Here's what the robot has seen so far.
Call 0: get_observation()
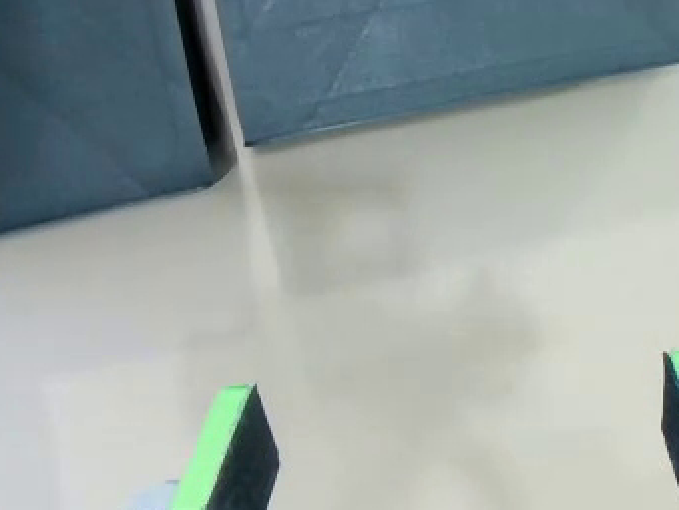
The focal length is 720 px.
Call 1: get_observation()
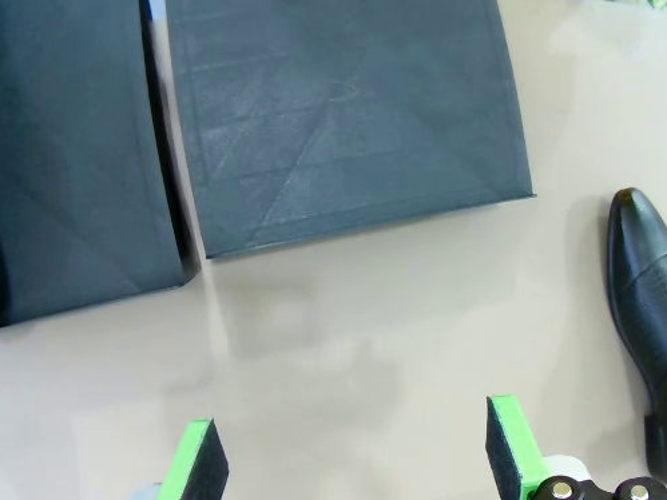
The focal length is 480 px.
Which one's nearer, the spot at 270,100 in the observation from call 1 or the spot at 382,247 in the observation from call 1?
the spot at 270,100 in the observation from call 1
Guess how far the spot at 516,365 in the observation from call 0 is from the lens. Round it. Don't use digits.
thirty-four centimetres
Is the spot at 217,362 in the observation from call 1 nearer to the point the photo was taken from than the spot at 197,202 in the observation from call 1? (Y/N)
N
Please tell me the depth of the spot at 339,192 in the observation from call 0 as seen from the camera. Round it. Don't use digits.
thirty-four centimetres
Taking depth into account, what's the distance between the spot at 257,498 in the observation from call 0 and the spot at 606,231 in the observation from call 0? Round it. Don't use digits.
twenty-six centimetres
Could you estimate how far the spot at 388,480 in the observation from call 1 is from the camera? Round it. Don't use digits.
thirty-two centimetres
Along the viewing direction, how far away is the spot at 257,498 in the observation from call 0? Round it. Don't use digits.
thirteen centimetres
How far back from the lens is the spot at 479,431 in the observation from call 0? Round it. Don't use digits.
thirty-four centimetres
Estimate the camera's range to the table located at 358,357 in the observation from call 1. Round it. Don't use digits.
thirty-three centimetres
